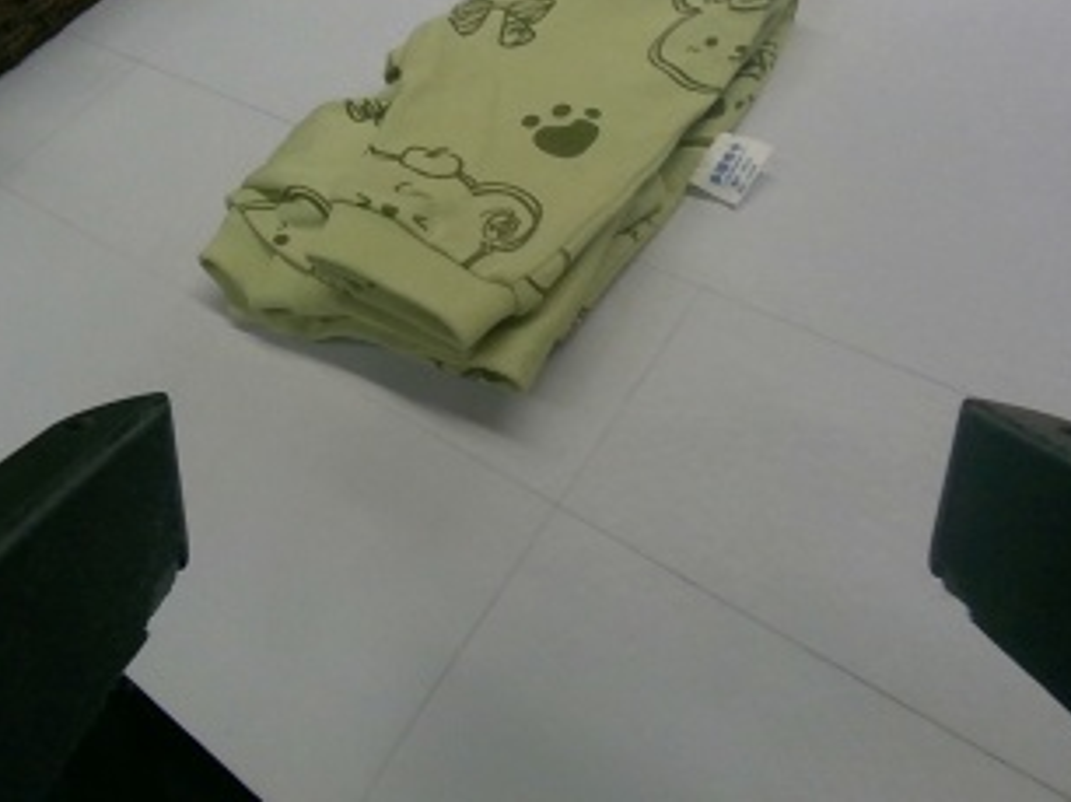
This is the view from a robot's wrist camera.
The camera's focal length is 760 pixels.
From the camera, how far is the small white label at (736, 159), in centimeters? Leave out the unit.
27.3
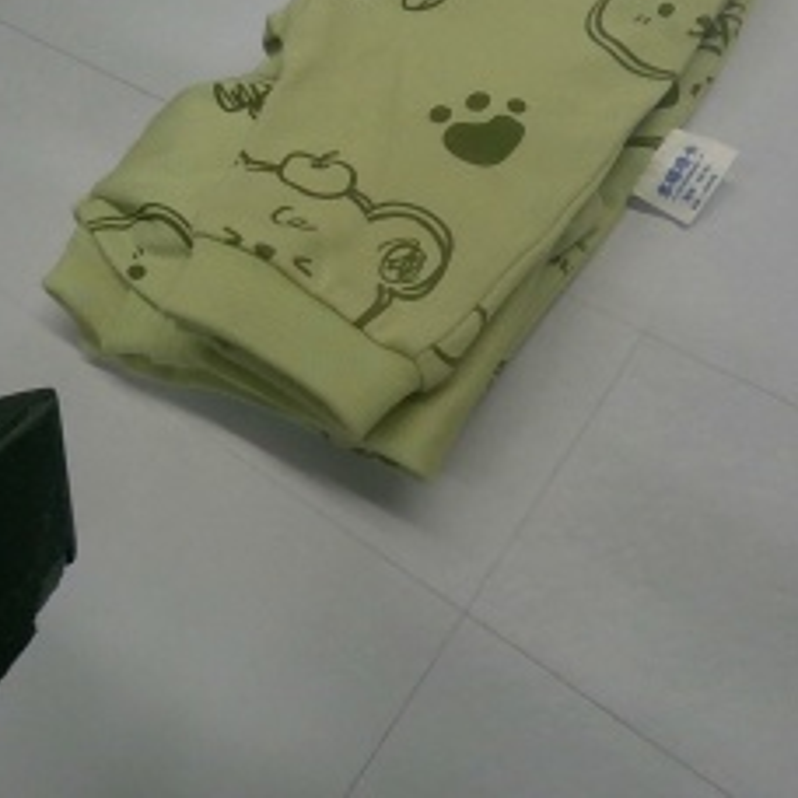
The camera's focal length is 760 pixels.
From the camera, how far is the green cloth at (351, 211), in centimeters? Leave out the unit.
20.5
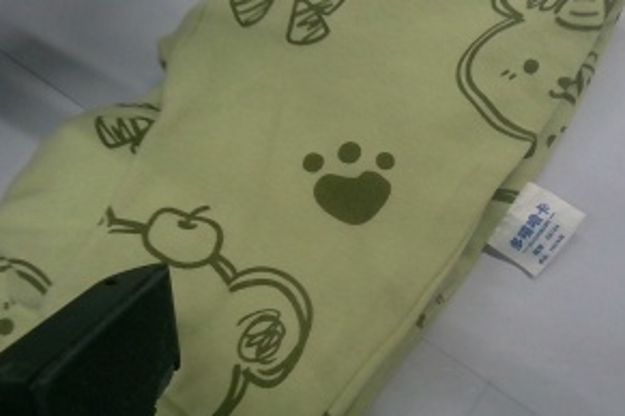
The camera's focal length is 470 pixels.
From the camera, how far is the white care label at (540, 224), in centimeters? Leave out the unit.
15.1
